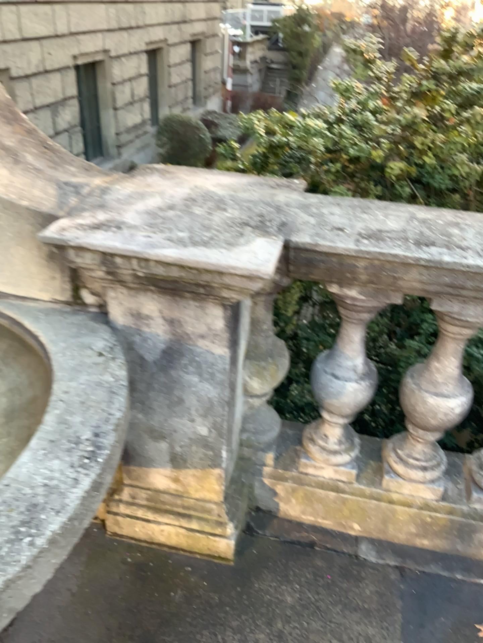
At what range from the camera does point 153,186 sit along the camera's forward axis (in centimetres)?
150

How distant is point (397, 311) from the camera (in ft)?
8.44

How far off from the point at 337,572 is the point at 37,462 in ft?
3.68

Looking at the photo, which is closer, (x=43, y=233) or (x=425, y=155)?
(x=43, y=233)

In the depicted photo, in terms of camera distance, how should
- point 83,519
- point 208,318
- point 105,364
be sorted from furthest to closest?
point 208,318
point 105,364
point 83,519

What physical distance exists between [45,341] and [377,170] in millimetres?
1520

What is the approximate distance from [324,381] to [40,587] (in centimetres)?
98

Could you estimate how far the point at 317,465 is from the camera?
176 centimetres

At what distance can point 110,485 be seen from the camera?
1706 millimetres

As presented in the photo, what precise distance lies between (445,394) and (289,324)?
957mm

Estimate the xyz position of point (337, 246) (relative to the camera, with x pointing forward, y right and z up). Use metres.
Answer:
(1.26, 0.23, 0.16)

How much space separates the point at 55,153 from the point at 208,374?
81cm

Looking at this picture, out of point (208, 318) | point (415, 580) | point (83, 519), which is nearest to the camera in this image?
point (83, 519)

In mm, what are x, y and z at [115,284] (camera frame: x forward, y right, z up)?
(1297, -301, 74)

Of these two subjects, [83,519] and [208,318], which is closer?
[83,519]

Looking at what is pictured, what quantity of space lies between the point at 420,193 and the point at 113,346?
1.48 metres

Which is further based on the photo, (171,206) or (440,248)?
(171,206)

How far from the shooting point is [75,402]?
1.11m

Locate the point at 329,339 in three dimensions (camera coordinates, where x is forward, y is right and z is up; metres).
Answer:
(2.44, 0.40, -0.11)

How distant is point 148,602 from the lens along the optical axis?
157cm

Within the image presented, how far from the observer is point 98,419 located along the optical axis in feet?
3.49

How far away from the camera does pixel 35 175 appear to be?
1431mm

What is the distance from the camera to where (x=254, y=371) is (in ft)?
5.19
